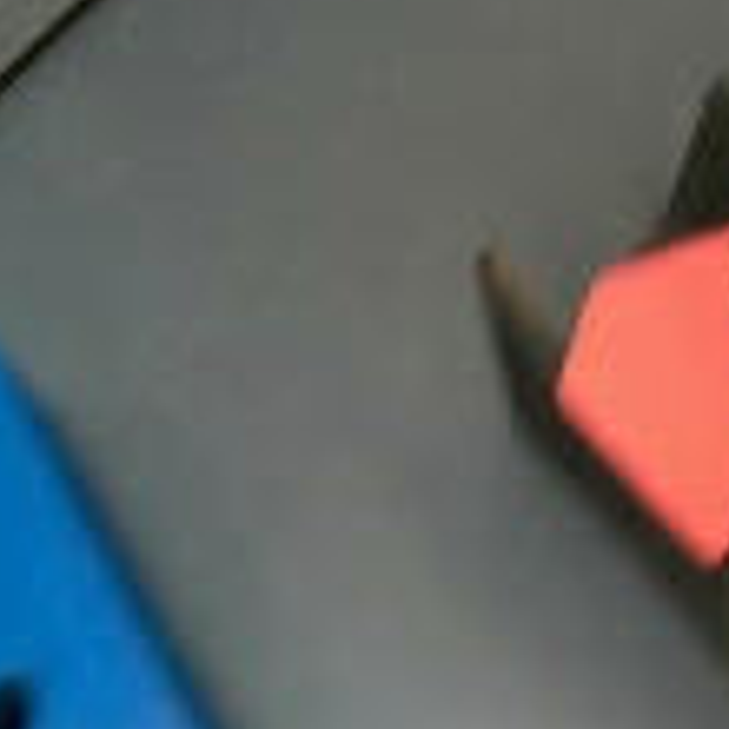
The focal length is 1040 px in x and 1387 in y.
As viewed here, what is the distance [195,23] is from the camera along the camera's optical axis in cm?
44.7

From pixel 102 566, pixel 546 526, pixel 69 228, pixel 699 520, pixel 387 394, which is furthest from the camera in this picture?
pixel 69 228

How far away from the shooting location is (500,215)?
1.218 feet

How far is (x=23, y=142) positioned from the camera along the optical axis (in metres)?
0.447

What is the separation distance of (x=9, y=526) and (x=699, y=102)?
9.94 inches

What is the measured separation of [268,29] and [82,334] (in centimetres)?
12.1

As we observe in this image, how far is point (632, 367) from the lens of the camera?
24.6cm

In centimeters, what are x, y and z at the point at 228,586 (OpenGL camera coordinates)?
(-4.2, -5.2, -34.7)

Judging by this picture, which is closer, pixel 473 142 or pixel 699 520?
pixel 699 520

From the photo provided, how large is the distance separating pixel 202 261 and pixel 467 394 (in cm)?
11.3

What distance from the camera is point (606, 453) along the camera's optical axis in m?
0.275

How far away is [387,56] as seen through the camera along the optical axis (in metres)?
0.413

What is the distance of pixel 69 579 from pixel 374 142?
167 millimetres

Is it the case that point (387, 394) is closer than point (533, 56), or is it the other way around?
point (387, 394)

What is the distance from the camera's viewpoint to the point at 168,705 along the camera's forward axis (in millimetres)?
283

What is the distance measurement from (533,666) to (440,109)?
6.54 inches

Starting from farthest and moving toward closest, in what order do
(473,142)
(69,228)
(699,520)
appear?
(69,228), (473,142), (699,520)

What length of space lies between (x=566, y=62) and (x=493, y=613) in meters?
0.164

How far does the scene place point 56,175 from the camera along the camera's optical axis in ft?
1.426

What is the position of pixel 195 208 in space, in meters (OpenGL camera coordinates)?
(-0.064, 0.046, -0.409)

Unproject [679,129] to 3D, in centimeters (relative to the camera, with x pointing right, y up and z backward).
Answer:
(11.5, 6.4, -36.5)

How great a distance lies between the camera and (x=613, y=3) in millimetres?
394

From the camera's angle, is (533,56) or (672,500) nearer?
(672,500)
